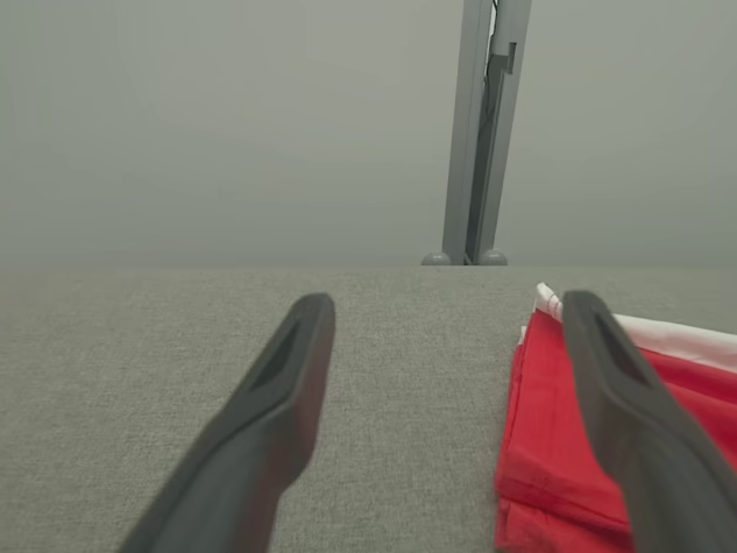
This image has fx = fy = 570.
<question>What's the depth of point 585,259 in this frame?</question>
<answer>about 29.5 inches</answer>
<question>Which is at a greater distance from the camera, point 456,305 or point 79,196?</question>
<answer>point 79,196</answer>
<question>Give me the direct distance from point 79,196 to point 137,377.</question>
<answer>about 18.3 inches</answer>
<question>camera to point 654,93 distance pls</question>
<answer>about 25.0 inches</answer>
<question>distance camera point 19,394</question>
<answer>about 11.7 inches</answer>
